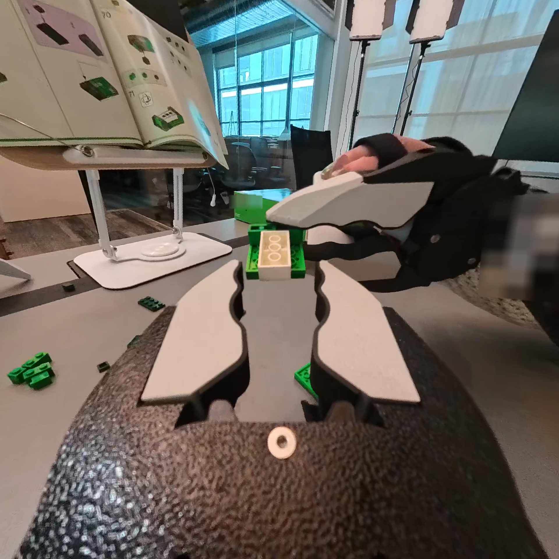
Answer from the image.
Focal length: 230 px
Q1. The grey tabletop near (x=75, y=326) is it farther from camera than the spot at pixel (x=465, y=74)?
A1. no

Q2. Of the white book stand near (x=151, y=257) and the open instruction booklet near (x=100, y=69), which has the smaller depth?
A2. the open instruction booklet

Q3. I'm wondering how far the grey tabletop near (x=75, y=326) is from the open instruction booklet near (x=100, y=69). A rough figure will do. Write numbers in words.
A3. twenty-nine centimetres

